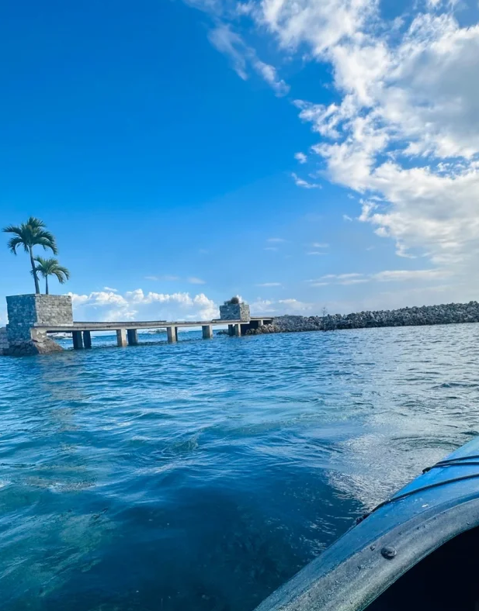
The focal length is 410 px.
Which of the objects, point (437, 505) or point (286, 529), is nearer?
point (437, 505)

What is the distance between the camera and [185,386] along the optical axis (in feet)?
41.4

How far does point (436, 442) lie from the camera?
5.19 m

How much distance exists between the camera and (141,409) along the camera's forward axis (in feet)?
30.3

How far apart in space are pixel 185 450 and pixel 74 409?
15.7ft

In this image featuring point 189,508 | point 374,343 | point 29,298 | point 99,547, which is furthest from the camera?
point 29,298

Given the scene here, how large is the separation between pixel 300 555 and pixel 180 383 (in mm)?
10686

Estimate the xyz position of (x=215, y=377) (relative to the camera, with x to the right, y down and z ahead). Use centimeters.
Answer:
(-70, 266, 1428)

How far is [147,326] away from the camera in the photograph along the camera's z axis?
42234 mm

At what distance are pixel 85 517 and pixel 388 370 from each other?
35.5 ft

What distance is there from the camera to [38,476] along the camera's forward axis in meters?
5.27

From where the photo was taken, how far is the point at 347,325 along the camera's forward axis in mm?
55762

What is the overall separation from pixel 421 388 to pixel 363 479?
5.76 m

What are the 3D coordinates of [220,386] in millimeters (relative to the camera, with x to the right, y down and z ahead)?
(-443, 2533, 12197)

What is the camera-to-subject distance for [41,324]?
34.2 meters

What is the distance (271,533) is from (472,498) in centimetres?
205

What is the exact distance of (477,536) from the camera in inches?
79.9

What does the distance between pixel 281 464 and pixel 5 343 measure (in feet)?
119

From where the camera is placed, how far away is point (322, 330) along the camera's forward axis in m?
55.2

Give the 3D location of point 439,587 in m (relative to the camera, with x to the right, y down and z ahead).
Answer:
(1.11, 1.58, 1.98)

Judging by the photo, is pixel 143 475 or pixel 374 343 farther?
pixel 374 343

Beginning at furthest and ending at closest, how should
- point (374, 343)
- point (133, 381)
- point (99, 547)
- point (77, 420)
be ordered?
point (374, 343) > point (133, 381) > point (77, 420) > point (99, 547)

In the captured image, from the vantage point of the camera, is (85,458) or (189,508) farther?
(85,458)
